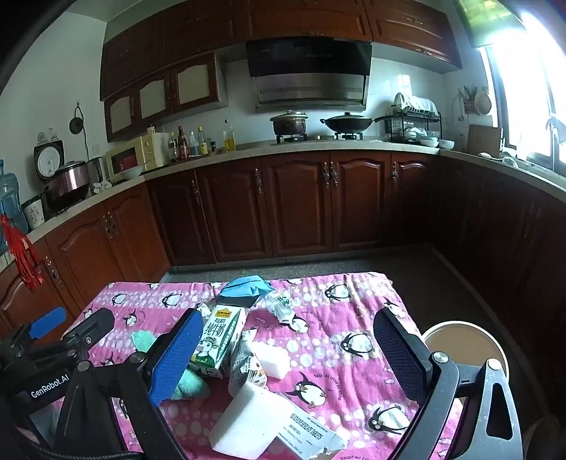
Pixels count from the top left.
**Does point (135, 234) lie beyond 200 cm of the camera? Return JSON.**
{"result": false}

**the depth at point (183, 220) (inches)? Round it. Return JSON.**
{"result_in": 52}

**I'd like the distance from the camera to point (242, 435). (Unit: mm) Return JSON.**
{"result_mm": 156}

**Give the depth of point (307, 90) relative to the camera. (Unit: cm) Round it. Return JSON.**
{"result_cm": 133}

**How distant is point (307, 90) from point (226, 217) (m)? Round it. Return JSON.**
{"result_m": 1.14}

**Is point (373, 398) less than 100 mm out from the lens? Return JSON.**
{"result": false}

